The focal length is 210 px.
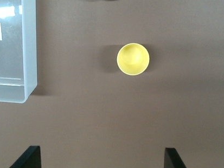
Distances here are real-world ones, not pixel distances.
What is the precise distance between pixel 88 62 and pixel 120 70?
0.301 ft

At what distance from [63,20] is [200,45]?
1.240ft

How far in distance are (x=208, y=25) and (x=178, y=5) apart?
99 mm

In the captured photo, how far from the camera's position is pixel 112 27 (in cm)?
55.9

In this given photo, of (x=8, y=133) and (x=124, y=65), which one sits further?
(x=8, y=133)

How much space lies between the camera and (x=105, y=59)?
1.908 ft

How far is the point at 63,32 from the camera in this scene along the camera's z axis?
22.14 inches

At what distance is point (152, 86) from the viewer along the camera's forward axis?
601 millimetres

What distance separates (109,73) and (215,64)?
0.982ft

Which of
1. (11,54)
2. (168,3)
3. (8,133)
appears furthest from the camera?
(8,133)

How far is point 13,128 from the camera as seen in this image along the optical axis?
0.64 meters

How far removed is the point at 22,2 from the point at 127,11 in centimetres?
25.4

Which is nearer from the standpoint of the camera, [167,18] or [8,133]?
[167,18]

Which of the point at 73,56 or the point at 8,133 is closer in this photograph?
the point at 73,56

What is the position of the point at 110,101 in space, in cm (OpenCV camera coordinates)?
(-0.3, 4.9, 61.3)

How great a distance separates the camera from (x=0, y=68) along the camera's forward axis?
587 millimetres

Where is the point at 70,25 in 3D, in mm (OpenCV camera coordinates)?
(-110, -155, 558)

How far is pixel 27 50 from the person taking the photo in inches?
19.77

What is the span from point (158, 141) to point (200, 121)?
0.14 metres

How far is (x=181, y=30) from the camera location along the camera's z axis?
0.56 m

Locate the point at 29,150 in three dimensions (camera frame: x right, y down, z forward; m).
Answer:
(-0.055, 0.045, 0.142)

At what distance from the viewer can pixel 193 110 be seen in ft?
2.04

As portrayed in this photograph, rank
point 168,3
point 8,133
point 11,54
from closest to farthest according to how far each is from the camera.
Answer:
point 168,3 < point 11,54 < point 8,133
